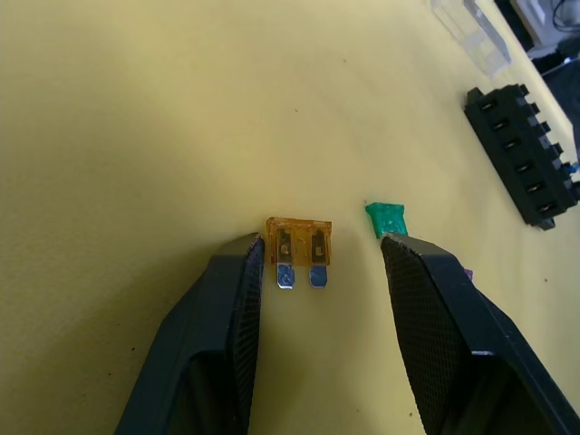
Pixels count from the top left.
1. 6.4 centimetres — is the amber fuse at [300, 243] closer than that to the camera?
No.
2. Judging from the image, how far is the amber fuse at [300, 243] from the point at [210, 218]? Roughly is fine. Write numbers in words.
Three centimetres.
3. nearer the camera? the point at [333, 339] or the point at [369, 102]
The point at [333, 339].
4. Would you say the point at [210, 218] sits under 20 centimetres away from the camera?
Yes.
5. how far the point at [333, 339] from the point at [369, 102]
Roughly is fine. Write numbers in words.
Eleven centimetres.
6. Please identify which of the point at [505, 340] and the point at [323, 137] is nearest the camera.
The point at [505, 340].
